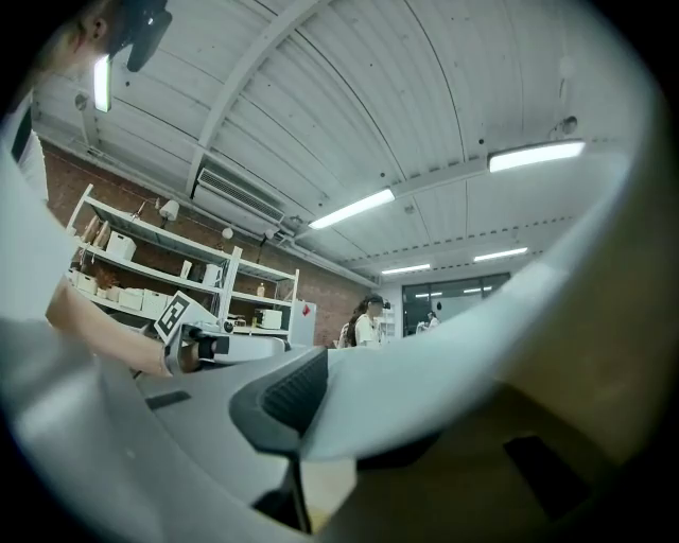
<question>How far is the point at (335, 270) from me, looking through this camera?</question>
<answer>About 4.19 metres.</answer>
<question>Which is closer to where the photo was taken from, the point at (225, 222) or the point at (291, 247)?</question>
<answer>The point at (225, 222) is nearer the lens.</answer>
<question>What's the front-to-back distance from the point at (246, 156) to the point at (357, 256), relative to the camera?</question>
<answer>Close to 2.67 metres.</answer>
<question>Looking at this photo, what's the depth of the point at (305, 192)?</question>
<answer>Maybe 2.14 metres.</answer>
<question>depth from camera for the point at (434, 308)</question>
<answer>It's about 4.23 metres away.</answer>
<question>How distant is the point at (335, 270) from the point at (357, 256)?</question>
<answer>My estimate is 0.69 metres.</answer>
